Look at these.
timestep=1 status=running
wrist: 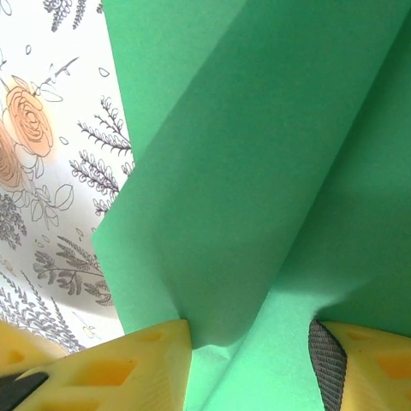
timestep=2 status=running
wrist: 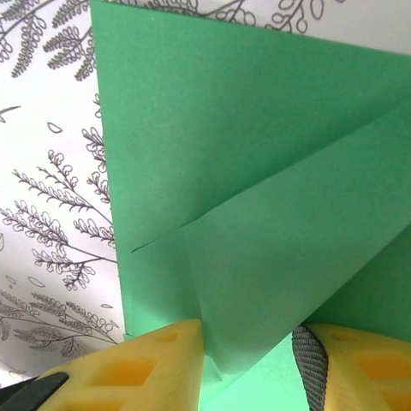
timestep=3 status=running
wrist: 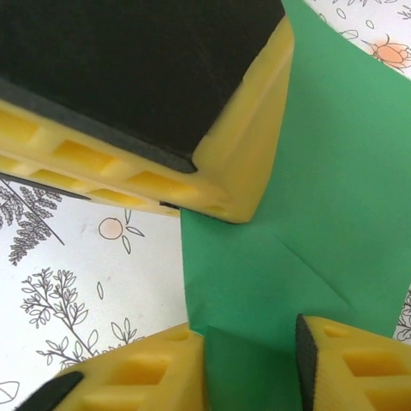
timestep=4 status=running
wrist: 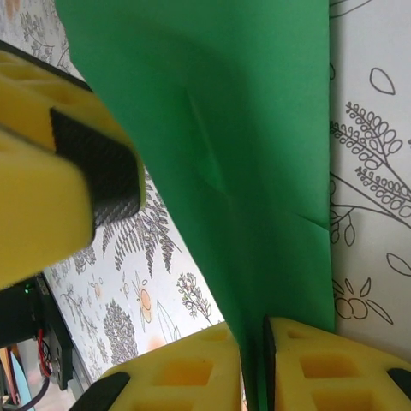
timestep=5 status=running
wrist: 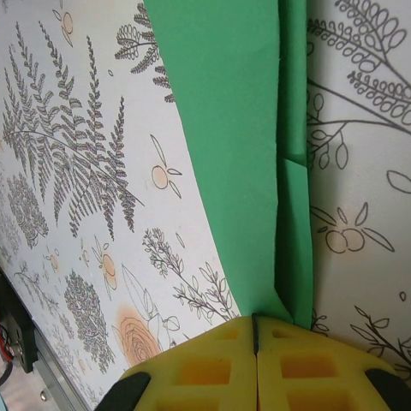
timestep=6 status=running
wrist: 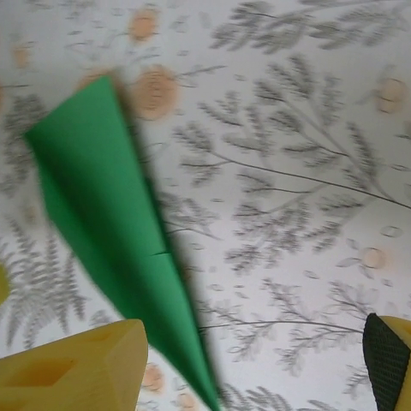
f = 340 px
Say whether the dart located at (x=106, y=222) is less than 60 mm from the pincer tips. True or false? False
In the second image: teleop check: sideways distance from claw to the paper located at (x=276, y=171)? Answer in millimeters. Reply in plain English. My estimate is 4 mm right.
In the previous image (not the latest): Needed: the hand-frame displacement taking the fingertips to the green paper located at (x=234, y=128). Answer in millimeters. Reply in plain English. It's 6 mm left, 55 mm up and 7 mm forward.
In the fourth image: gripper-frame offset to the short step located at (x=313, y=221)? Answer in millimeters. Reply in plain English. Shift 13 mm right, 34 mm up and 2 mm forward.
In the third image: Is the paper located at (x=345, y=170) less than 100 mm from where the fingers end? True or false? True
